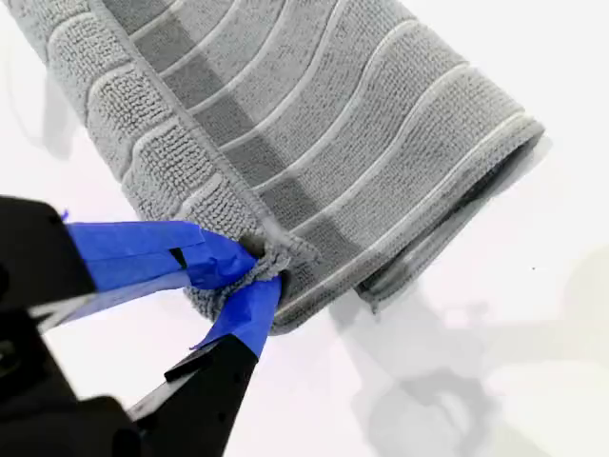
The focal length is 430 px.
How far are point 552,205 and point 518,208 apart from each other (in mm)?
11

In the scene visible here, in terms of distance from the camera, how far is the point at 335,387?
0.679 ft

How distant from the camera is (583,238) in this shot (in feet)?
0.494

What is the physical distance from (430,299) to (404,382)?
4.0cm

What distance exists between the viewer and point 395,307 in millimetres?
192

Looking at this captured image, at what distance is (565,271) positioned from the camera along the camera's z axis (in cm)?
15.6

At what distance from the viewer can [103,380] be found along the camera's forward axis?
1.012 feet

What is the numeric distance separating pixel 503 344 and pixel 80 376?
294 millimetres

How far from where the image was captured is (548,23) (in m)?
0.143

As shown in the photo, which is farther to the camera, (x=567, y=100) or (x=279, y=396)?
(x=279, y=396)

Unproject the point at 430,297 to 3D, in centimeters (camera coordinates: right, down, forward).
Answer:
(5.2, 3.0, 18.4)

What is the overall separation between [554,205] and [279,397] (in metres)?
0.155

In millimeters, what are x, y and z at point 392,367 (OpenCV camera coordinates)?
(38, 63, 194)

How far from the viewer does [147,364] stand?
11.25 inches

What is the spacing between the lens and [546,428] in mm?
171

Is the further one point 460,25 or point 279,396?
point 279,396

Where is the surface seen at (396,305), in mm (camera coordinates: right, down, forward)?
(39, 34, 190)

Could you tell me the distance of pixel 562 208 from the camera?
0.499 ft

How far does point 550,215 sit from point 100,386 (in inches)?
12.08

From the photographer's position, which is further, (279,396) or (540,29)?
(279,396)

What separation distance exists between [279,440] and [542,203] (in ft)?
0.556
